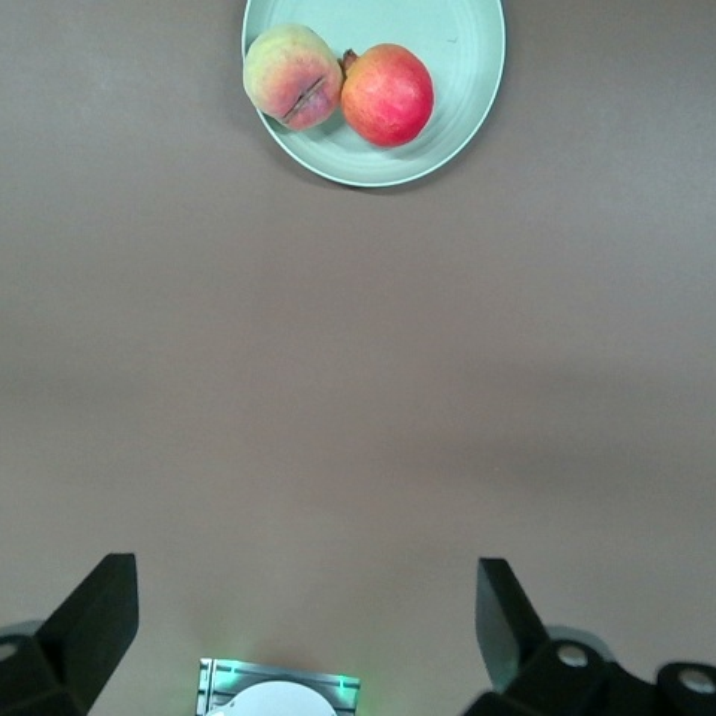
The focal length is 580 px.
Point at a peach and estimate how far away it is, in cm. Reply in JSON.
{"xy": [291, 67], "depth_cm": 46.3}
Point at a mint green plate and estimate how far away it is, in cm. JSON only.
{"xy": [457, 36], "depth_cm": 50.8}
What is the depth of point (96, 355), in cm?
59.2
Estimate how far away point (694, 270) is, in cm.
55.9
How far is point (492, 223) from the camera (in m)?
0.552
